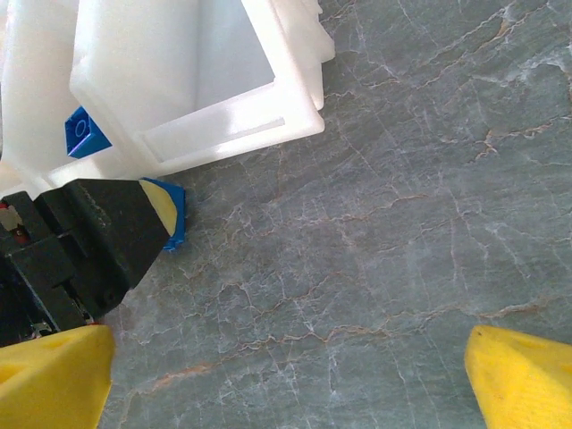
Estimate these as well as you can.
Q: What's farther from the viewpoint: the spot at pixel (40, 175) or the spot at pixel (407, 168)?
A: spot at pixel (40, 175)
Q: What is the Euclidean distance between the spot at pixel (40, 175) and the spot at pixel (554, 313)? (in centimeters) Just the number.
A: 32.5
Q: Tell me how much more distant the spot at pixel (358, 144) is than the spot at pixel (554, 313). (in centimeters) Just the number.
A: 5.4
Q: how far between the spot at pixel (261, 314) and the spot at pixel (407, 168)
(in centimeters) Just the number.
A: 10.9
